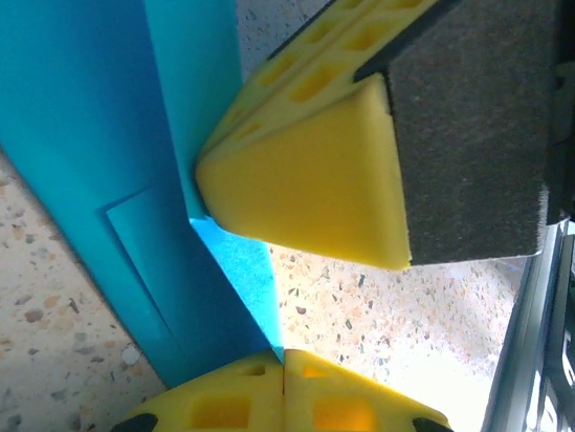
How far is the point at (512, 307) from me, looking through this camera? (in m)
0.255 m

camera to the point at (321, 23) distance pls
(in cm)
9.2 cm

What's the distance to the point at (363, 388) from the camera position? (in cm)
7.2 cm

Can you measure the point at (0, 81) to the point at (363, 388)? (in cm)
8.6 cm

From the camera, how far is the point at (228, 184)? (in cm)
7.6 cm

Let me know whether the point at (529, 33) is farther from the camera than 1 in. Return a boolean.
true

